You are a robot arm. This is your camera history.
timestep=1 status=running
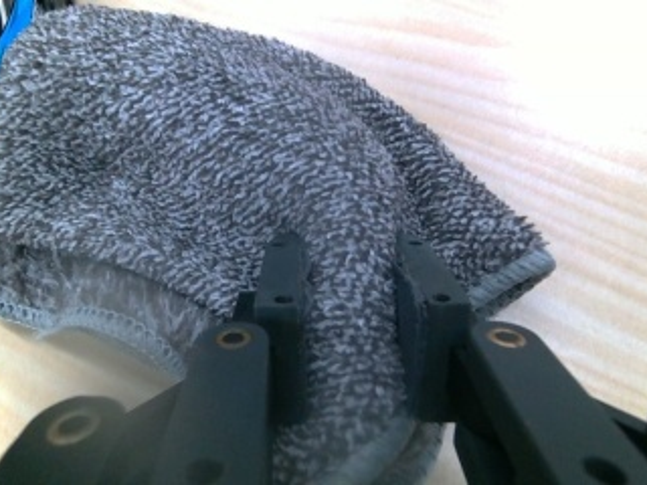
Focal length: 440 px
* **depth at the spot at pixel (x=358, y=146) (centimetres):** 10.2
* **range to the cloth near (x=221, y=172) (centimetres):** 9.8
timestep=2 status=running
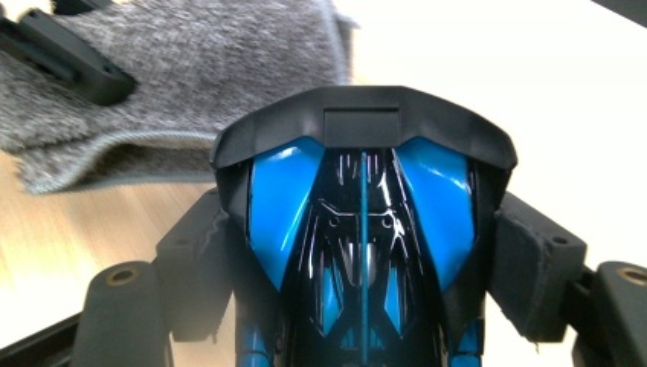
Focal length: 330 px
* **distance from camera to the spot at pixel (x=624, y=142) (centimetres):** 22.6
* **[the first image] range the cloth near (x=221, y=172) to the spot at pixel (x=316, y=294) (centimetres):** 3.6
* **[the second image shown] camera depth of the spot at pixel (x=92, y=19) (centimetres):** 13.2
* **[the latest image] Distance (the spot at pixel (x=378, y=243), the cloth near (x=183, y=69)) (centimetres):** 10.9
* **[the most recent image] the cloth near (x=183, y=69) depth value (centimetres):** 13.4
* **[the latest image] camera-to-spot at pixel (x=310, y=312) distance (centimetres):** 7.7
